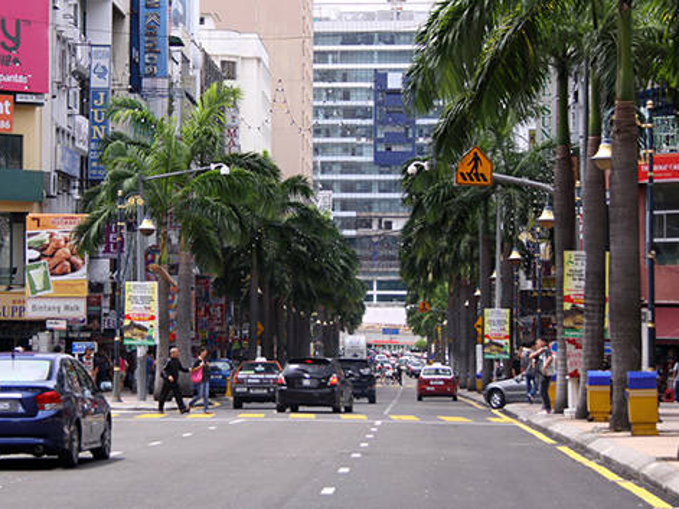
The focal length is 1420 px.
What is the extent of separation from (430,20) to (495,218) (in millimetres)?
38009

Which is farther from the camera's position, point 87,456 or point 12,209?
point 12,209

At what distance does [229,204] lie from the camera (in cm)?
5184

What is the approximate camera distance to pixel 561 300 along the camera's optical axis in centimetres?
3830

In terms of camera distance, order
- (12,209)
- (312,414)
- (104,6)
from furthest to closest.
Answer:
(104,6) > (12,209) > (312,414)

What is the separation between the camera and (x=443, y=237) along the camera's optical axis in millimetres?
68352

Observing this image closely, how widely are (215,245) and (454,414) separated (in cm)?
1258

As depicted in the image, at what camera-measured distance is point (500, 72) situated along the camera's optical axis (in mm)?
27820

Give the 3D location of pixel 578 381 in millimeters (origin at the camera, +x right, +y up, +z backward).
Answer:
(6150, -3260, -36456)

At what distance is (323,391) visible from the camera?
39.7 meters

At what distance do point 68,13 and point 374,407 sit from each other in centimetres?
2711

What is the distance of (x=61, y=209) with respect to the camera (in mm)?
65340

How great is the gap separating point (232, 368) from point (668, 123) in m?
21.7

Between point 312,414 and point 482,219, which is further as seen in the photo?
point 482,219

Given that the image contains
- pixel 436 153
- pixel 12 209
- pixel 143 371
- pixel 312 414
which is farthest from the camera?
pixel 12 209

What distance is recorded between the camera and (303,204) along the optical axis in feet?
235

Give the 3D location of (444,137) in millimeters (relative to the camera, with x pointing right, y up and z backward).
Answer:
(2197, 2438, -29595)

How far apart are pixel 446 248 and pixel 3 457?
166 feet

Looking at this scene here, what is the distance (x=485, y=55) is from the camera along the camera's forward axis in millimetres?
28287

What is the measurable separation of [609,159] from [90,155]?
41.9 meters

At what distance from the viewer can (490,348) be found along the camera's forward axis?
2351 inches

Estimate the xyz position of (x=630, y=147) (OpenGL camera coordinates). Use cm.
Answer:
(547, 200, -2664)

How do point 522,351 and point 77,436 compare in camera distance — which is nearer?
point 77,436
